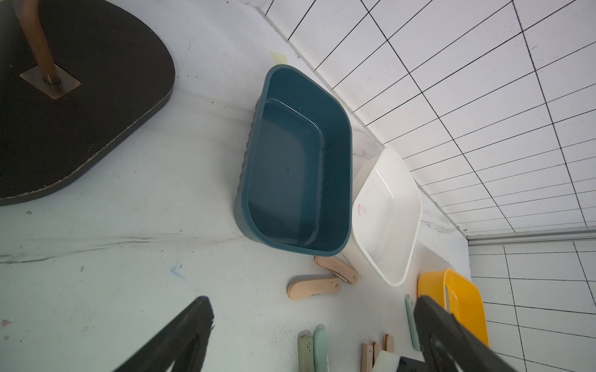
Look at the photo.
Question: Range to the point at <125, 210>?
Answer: 8.0 in

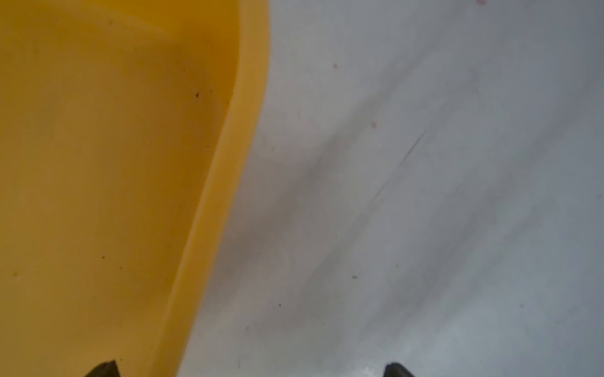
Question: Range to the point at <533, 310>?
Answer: 5.1 in

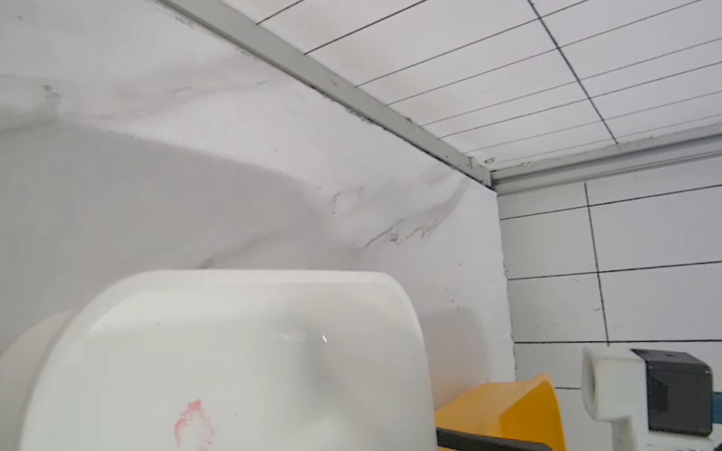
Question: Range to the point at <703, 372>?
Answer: 11.5 in

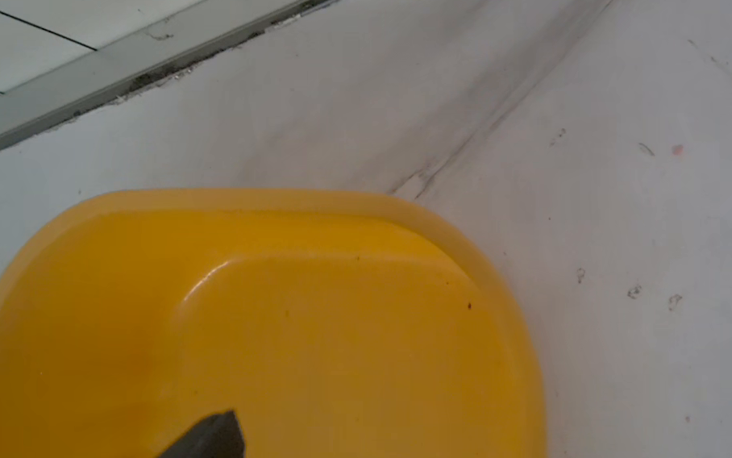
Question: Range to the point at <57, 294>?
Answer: 7.6 in

